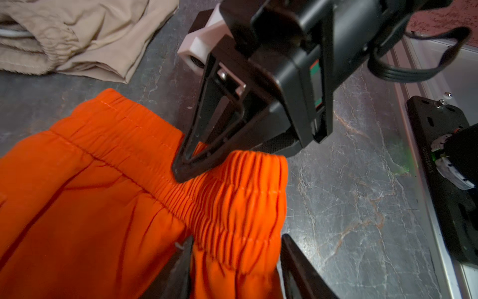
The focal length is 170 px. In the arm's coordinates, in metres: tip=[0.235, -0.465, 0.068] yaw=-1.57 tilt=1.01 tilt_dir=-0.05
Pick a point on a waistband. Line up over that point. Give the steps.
Waistband: at (219, 186)
Spot straight below the gripper: (235, 245)
Error right in the image ~ -0.010 m
Error up in the image ~ 0.024 m
Image right, in the arm's axes = (cos(yaw), sin(yaw)) = (cos(-1.57), sin(-1.57)) = (0.001, -1.000)
Image up, in the arm's axes = (-sin(yaw), cos(yaw)) = (1.000, 0.001)
Move = error right * image right + error up * image up = -0.010 * (0.001, -1.000) + 0.024 * (1.000, 0.001) = (0.024, 0.010) m
Goal = tip + move = (0.235, -0.465) + (0.024, 0.010) = (0.259, -0.455) m
Distance to move = sqrt(0.024**2 + 0.010**2) = 0.026 m
Lined up before moving (within 0.02 m)? 0.026 >= 0.02, so no
